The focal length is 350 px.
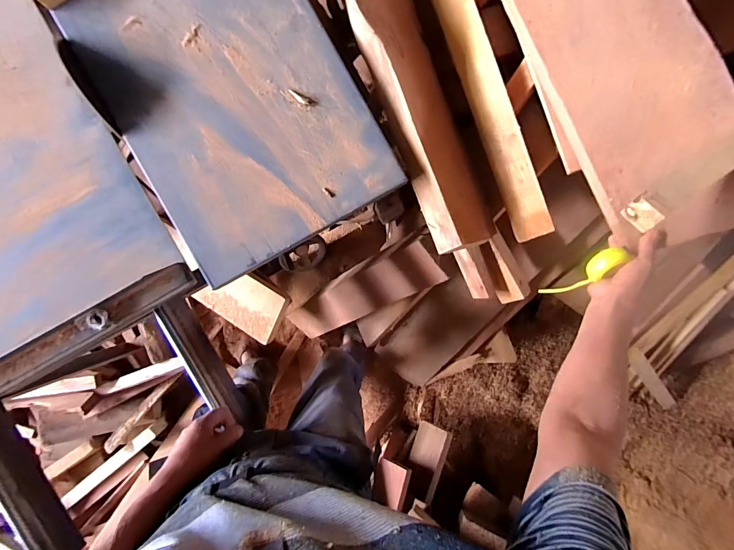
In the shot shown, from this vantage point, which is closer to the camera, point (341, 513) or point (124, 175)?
point (341, 513)

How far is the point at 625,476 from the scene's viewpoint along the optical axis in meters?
1.258

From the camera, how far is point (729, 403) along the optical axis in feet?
4.090

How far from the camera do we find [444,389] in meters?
1.316

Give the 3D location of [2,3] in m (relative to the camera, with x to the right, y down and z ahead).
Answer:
(-0.614, -0.459, 0.597)

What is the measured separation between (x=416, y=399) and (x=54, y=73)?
1.257 m

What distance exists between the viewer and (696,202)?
54.1 centimetres

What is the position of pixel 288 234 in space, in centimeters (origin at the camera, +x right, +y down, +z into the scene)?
(-13.9, -7.2, 63.1)

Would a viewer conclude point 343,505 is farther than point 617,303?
No

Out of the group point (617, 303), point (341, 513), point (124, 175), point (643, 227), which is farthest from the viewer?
point (124, 175)

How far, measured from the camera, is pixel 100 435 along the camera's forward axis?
4.071ft

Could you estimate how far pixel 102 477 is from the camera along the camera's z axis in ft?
3.881

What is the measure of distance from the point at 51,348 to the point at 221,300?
0.529 meters

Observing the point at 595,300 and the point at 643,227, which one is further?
the point at 595,300

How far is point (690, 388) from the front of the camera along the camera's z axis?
1.280 m

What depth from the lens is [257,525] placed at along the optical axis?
32.0 centimetres

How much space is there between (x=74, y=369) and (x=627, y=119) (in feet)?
5.090

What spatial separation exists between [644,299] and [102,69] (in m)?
1.407

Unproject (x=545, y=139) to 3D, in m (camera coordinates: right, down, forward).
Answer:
(0.367, -0.278, 0.727)

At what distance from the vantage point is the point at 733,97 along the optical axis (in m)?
0.524

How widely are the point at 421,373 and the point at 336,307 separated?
0.435 metres

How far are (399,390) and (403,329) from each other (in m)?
0.293

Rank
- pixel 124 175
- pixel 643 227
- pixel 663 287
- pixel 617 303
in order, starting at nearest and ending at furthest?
pixel 643 227, pixel 617 303, pixel 124 175, pixel 663 287
